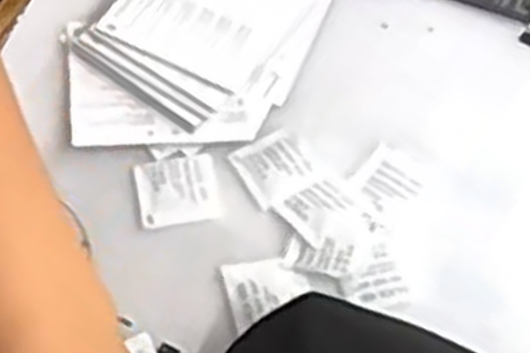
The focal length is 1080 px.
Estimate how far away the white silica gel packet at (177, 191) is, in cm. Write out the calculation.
Opposite edges: (136, 201), (219, 187)
Physical size: about 4.4 cm
Size in pixels = sqrt((219 - 136)^2 + (201 - 187)^2) = 84 px
Distance from the camera = focal length * physical size / size in pixels = 1080 * 4.4 / 84 = 56.6 cm
